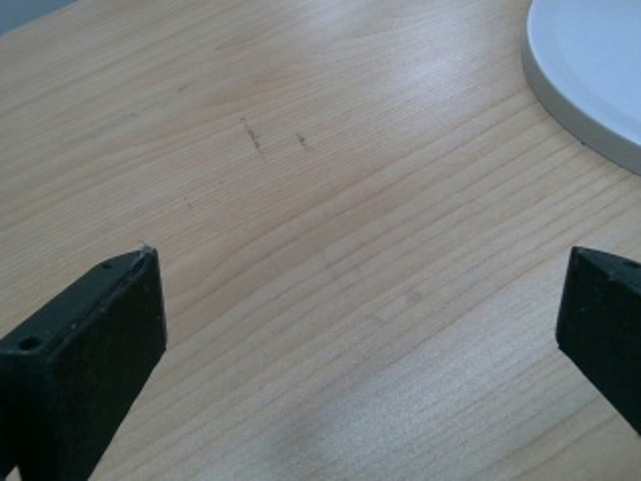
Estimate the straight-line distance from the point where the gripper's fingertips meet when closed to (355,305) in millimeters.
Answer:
48

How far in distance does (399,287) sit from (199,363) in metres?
0.078

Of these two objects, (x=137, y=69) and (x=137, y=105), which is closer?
(x=137, y=105)

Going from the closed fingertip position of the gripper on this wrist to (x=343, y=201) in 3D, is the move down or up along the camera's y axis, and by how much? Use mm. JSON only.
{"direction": "up", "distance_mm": 23}

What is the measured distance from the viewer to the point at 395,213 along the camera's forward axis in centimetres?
17.8

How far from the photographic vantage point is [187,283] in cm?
17.8

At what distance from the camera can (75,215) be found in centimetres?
21.4

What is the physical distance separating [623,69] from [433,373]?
0.509ft

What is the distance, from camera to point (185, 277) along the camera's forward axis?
0.180 metres

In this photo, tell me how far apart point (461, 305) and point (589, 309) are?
6.8cm

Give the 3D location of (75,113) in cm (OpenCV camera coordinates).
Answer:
(-15.6, -8.1, 27.0)

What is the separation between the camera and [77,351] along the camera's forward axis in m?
0.065

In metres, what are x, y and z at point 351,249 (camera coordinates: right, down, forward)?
(0.012, 0.004, 0.172)

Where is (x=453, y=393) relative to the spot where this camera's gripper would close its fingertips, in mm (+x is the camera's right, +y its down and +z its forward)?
(33, 41, 22)

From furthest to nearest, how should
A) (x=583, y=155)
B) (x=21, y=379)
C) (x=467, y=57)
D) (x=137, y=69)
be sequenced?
(x=137, y=69)
(x=467, y=57)
(x=583, y=155)
(x=21, y=379)

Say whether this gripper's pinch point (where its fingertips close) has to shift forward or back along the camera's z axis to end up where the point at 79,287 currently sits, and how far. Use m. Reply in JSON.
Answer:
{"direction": "back", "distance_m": 0.036}

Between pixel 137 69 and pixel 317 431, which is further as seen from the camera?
pixel 137 69

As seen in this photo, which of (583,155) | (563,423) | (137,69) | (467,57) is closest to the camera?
(563,423)

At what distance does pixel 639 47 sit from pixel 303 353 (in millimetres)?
195

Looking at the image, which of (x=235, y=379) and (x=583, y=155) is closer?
(x=235, y=379)

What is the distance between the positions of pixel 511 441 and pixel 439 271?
0.059 metres

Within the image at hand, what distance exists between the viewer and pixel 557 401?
12.8cm

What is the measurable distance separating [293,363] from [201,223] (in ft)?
0.266

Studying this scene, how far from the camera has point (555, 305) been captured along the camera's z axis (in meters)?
0.144

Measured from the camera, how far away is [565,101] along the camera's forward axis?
0.182m

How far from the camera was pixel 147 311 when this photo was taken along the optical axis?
3.44 inches

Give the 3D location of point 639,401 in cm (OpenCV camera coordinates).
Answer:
(5.3, 2.7, 7.3)
